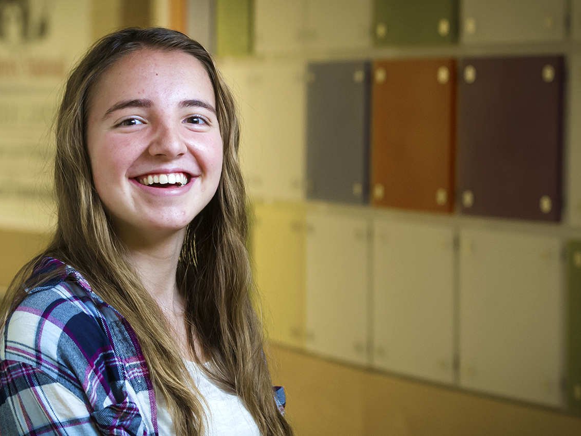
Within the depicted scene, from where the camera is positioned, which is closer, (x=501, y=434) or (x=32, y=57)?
(x=501, y=434)

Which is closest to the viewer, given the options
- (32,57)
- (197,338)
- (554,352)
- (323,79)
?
(197,338)

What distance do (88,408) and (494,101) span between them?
2435mm

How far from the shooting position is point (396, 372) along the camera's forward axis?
135 inches

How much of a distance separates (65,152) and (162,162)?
17cm

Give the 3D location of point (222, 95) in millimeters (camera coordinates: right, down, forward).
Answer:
(-133, -242, 1385)

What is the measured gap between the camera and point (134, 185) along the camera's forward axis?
3.95ft

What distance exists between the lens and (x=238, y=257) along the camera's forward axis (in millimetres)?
1508

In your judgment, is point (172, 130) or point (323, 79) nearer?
point (172, 130)

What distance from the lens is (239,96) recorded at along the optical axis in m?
3.71

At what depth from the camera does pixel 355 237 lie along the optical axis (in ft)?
11.5

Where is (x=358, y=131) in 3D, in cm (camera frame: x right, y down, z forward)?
(34, -43, 348)

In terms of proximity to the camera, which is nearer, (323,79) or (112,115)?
(112,115)

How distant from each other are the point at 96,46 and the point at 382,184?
2.27m

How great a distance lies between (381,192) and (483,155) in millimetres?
547

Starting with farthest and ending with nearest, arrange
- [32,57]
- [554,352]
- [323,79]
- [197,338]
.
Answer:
[32,57]
[323,79]
[554,352]
[197,338]

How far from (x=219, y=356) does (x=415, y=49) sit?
2265 mm

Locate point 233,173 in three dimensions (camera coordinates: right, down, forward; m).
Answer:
(-0.12, -0.09, 1.45)

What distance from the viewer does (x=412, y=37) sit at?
10.7ft

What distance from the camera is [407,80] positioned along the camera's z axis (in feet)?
10.7

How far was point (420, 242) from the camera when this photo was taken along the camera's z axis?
3.28 m

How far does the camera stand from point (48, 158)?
12.5 feet

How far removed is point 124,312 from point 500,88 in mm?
2294
